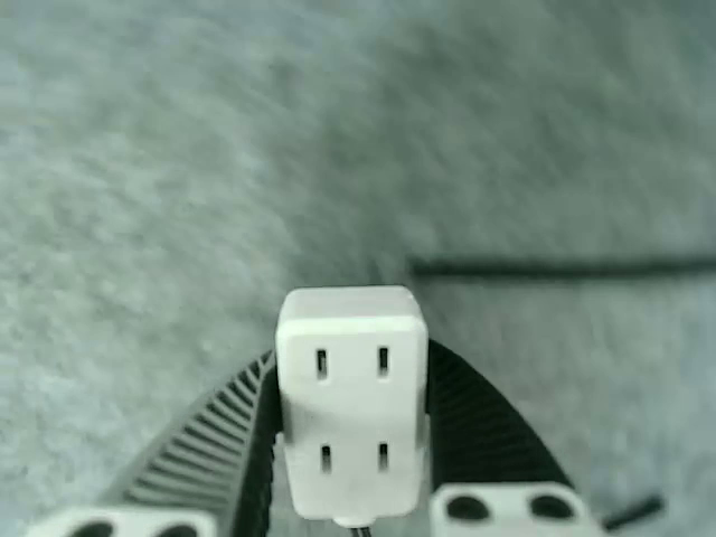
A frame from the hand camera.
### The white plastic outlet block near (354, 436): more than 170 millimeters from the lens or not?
No

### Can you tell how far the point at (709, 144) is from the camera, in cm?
~11.4 centimeters

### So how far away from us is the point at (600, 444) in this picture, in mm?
~155 millimeters

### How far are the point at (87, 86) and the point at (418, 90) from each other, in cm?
~6.9 centimeters

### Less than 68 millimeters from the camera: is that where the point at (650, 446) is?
No

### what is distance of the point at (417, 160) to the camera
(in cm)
~11.4 centimeters

